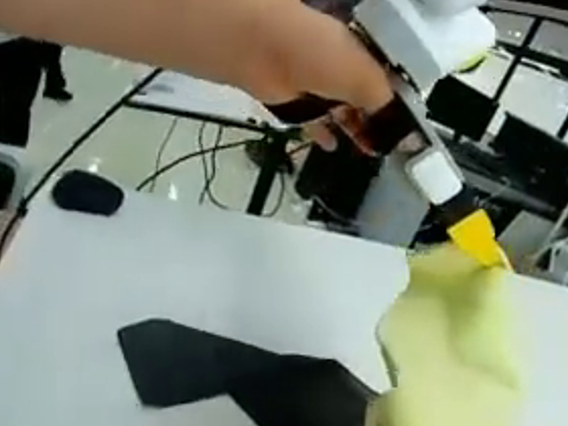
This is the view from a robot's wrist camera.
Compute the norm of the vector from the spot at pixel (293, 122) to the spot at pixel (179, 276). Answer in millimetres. Roughly 252 mm in a straight line.
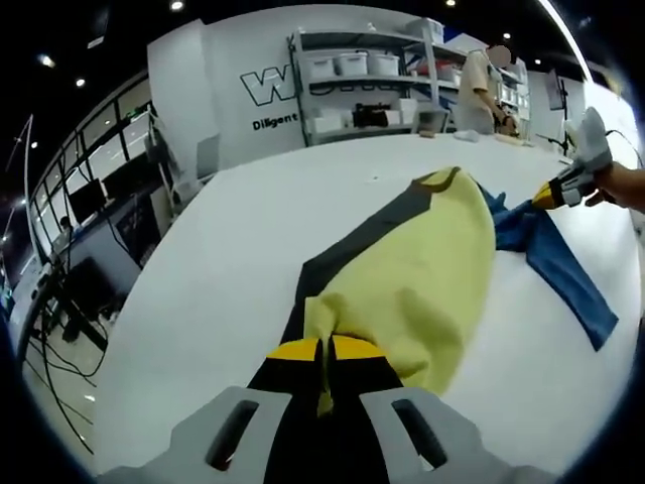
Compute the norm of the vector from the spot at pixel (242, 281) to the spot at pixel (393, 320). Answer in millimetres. Roughly 144 mm in a straight line.
